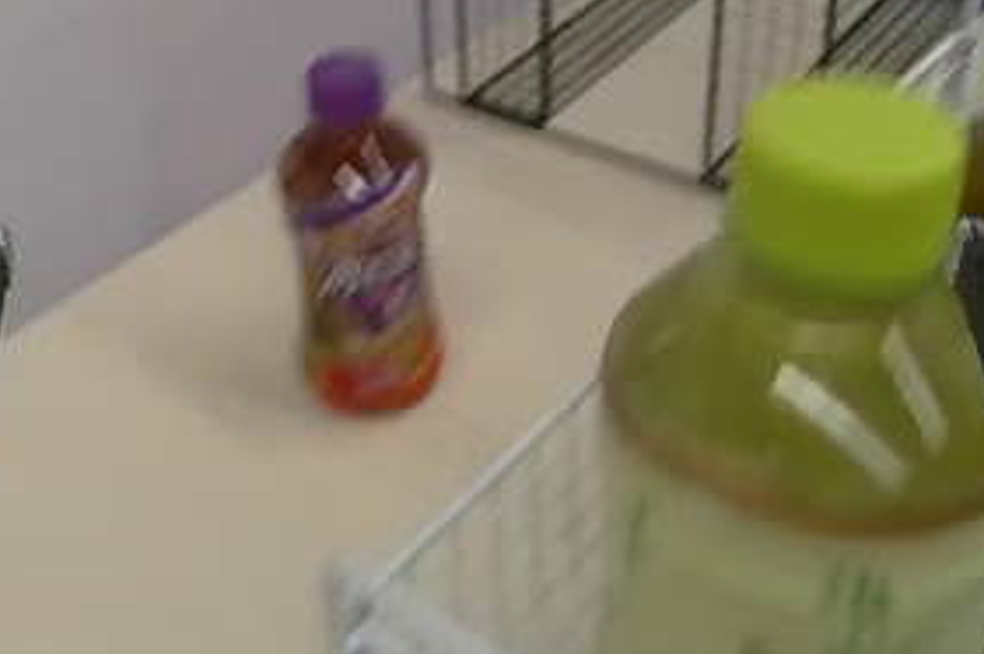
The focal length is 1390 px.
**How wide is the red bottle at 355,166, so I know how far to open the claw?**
Close to 4.8 centimeters.

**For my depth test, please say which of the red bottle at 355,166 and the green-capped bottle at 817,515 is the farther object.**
The red bottle, by depth.

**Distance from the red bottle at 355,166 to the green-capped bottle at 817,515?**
Best guess: 34.2 centimeters.

